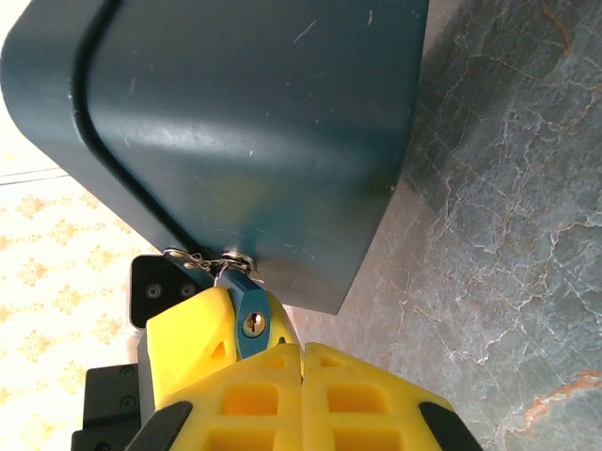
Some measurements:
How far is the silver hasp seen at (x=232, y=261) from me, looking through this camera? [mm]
Roughly 128 millimetres
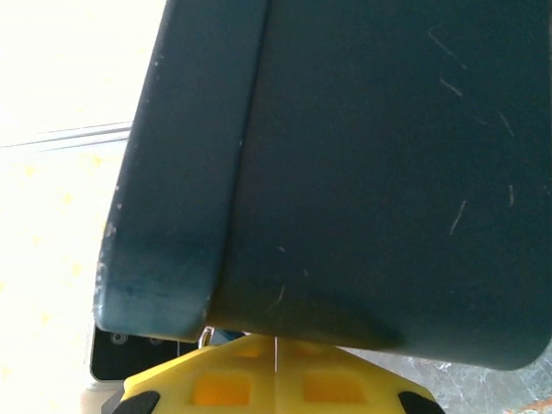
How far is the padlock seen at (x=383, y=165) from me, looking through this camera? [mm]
Roughly 65 millimetres
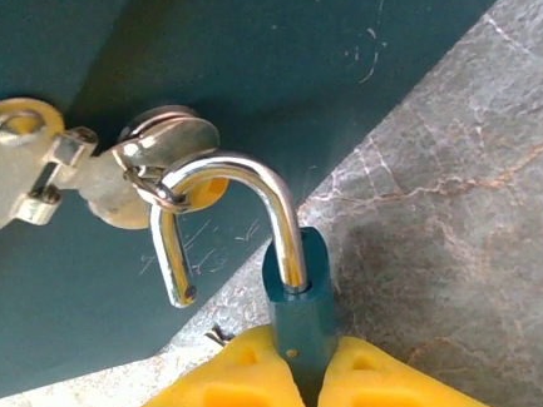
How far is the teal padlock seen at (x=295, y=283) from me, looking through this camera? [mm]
Roughly 78 millimetres
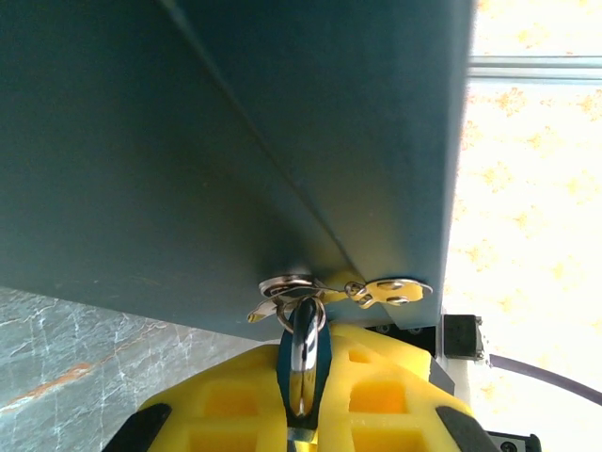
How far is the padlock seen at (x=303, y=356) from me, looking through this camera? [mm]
Roughly 70 millimetres
